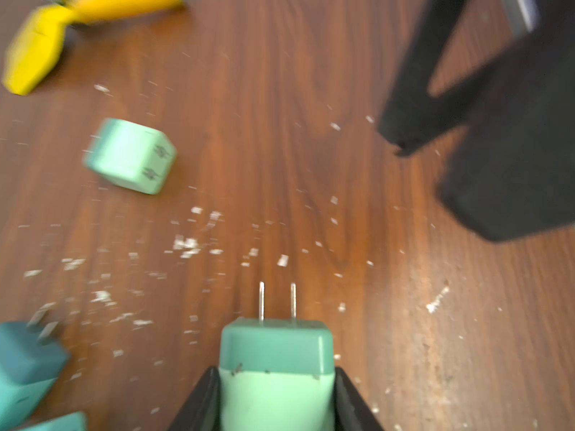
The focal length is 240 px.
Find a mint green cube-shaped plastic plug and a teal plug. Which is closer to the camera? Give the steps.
Mint green cube-shaped plastic plug: pixel (133, 154), depth ~ 16.3 cm
Teal plug: pixel (276, 369), depth ~ 8.1 cm
Comparison: 8.1 < 16.3
Closer: teal plug
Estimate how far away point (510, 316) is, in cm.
12.8
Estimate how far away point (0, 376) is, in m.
0.132
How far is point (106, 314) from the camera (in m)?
0.162
